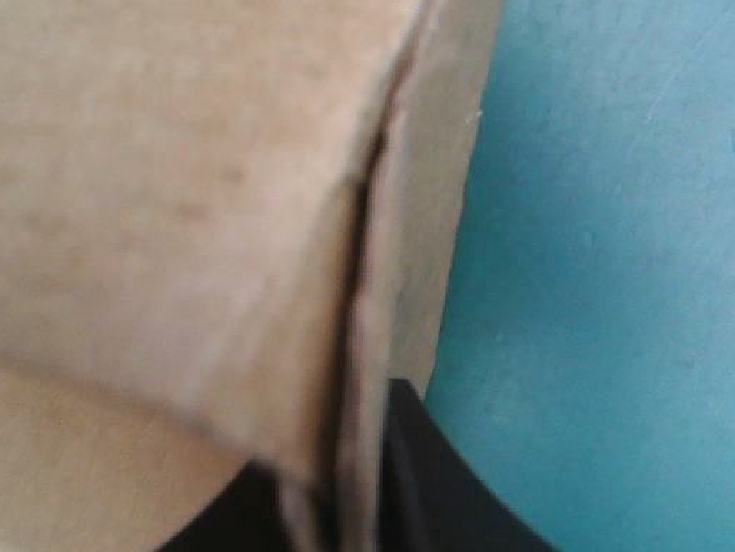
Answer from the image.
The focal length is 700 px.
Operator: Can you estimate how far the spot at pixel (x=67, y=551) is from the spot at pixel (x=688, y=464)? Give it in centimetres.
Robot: The 3D distance between the spot at pixel (x=688, y=464) and the spot at pixel (x=67, y=551) comes to 19.4 cm.
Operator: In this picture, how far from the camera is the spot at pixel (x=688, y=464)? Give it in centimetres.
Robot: The spot at pixel (x=688, y=464) appears at a camera distance of 22.3 cm.
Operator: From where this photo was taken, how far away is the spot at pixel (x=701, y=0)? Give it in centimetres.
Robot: The z-distance from the camera to the spot at pixel (x=701, y=0) is 20.2 cm.
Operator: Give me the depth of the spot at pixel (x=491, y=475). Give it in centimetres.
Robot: By my estimate, the spot at pixel (x=491, y=475) is 24.0 cm from the camera.
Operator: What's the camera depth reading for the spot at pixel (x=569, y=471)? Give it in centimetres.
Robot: The spot at pixel (x=569, y=471) has a depth from the camera of 23.3 cm.
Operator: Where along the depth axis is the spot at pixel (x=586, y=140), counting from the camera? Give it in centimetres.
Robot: Along the camera's viewing axis, the spot at pixel (x=586, y=140) is 21.5 cm out.
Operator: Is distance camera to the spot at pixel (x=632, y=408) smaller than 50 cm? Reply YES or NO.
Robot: YES
